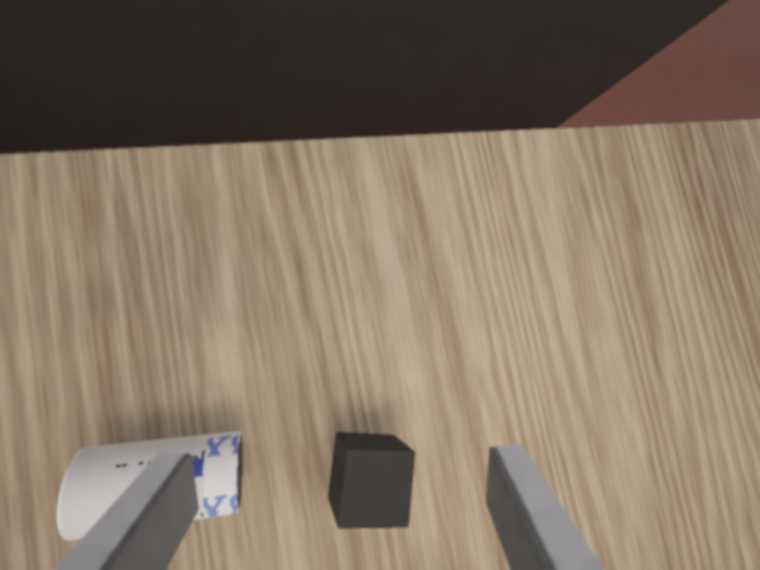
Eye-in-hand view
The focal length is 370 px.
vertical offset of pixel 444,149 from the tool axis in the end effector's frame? Up 10.6 cm.
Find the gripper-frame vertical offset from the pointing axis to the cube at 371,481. Down 4.7 cm.
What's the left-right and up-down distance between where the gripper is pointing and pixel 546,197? Right 12.8 cm and up 7.5 cm.
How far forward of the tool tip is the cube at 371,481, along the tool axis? 5.2 cm.
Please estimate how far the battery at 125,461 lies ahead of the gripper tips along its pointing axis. 3.9 cm.
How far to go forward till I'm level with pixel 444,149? 16.2 cm.
